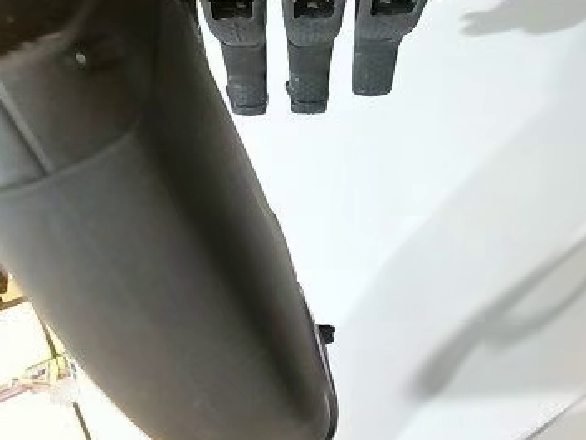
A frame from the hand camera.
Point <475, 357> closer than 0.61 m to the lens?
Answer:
Yes.
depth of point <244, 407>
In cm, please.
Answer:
7.5 cm.
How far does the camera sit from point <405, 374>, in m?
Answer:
0.400 m.
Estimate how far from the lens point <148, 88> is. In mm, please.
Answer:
52 mm.
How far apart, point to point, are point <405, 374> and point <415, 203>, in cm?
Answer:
13.5 cm.
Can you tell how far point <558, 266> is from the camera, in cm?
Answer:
49.5 cm.
